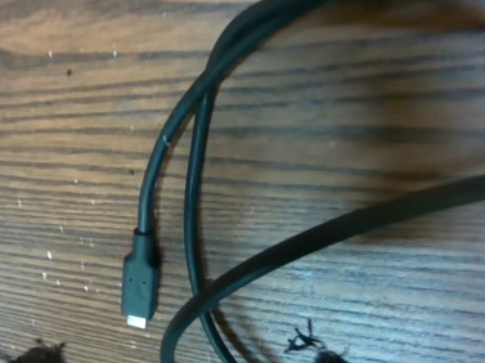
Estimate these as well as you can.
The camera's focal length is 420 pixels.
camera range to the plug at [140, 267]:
14.3 centimeters
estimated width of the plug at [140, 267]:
1.3 centimeters
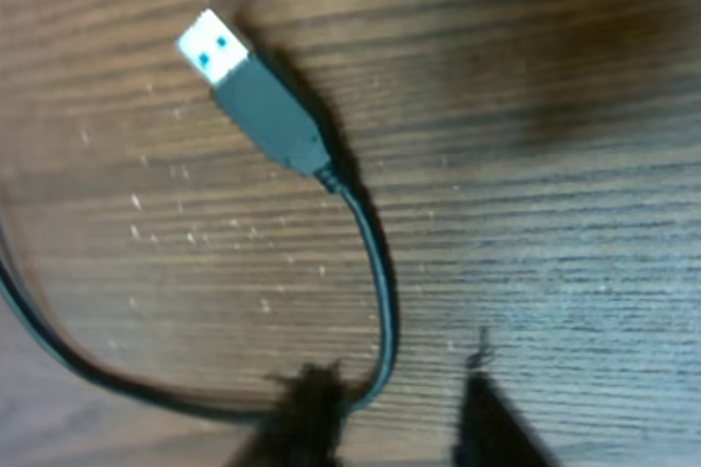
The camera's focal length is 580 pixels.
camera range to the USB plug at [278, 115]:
12.8 centimeters
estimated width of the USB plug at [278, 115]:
1.6 centimeters
